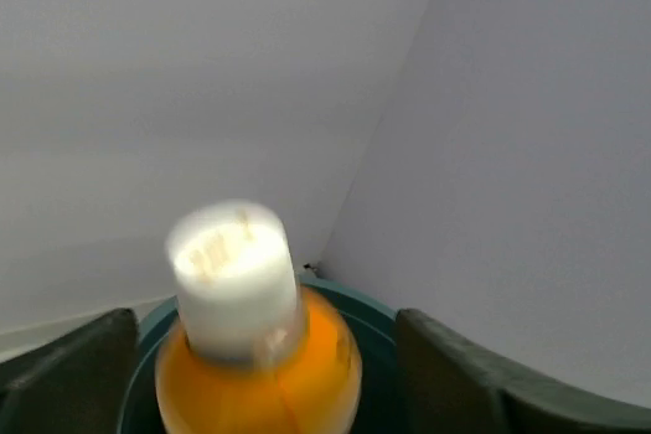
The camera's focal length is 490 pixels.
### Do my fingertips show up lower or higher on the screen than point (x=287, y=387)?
Higher.

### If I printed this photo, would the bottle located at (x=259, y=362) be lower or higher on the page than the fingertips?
Lower.

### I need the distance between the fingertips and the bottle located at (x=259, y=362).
1.4 centimeters.

